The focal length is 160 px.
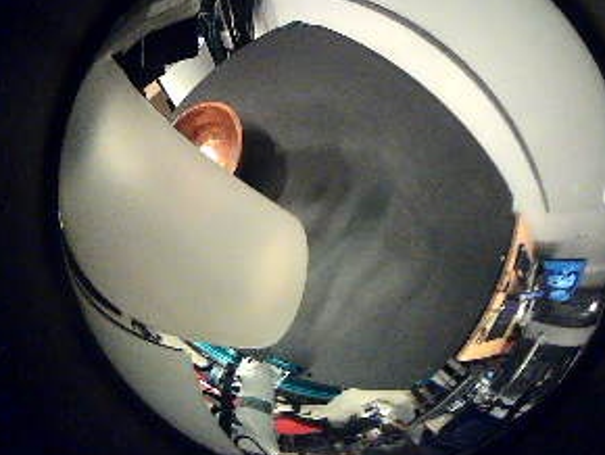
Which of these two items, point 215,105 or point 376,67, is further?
point 376,67

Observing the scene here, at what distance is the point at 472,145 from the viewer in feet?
0.824

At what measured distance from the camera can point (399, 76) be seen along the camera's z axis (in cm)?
25.6

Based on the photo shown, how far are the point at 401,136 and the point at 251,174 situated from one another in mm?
340

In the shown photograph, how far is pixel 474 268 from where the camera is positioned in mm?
276

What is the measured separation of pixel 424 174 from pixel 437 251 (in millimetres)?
186

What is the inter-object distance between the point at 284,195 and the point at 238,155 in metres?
0.114

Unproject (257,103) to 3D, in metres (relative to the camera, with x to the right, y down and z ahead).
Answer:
(-0.121, -0.271, 0.291)

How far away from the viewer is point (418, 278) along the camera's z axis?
287 millimetres

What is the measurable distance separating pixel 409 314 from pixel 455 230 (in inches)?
9.22

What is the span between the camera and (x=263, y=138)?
294 mm

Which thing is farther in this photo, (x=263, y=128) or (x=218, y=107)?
(x=263, y=128)

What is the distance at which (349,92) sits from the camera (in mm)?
272

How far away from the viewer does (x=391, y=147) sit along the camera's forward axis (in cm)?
27.2

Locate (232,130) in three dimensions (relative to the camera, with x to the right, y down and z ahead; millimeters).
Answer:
(-129, -155, 233)

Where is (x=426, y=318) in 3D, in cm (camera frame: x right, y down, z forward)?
(28.3, 24.8, 29.1)

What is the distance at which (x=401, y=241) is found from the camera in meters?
0.284

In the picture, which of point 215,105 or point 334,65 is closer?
point 215,105

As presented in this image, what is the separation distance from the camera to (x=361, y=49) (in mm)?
260

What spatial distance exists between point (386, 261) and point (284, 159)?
289mm

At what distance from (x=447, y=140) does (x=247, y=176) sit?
509 mm
